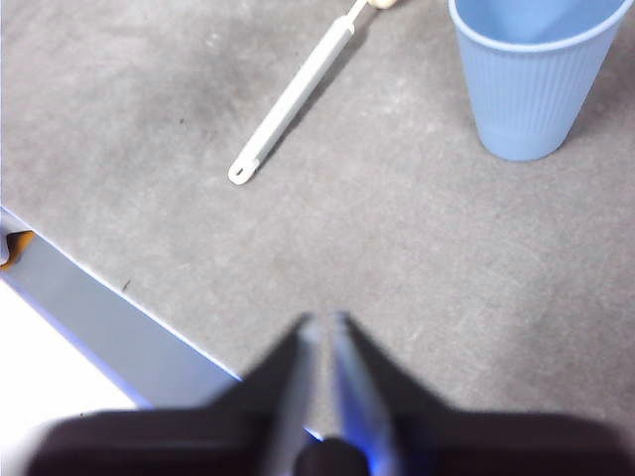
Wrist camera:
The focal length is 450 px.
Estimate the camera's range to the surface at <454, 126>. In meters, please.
0.323 m or so.
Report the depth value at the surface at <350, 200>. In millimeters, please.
Roughly 324 mm from the viewpoint.
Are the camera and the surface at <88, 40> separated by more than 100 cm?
no
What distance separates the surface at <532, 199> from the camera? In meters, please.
0.283 m from the camera.
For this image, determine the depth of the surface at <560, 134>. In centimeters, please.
Roughly 26.8 cm from the viewpoint.
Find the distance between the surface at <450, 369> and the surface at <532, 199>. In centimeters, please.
My estimate is 11.8 cm.
